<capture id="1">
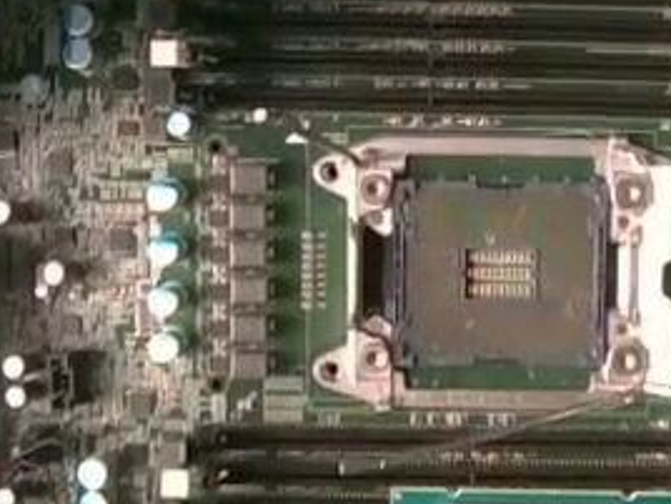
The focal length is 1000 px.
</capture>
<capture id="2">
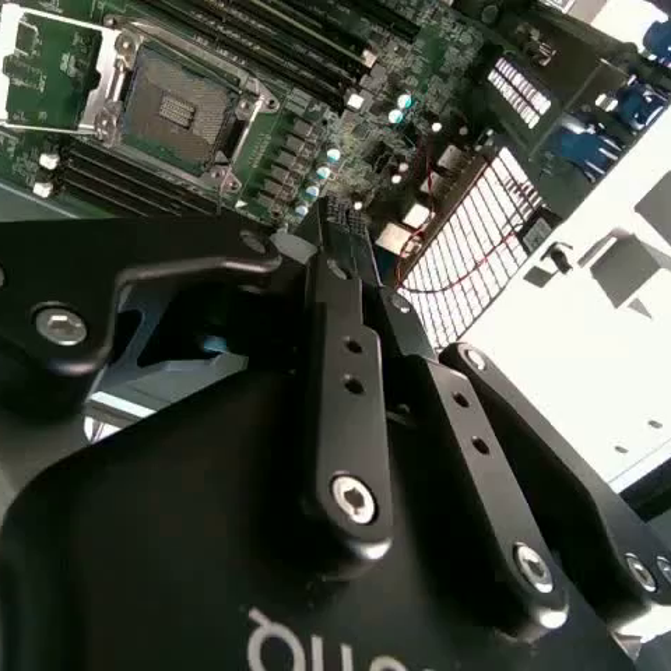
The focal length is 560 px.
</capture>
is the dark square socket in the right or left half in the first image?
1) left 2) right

2

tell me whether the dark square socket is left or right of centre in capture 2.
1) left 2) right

1

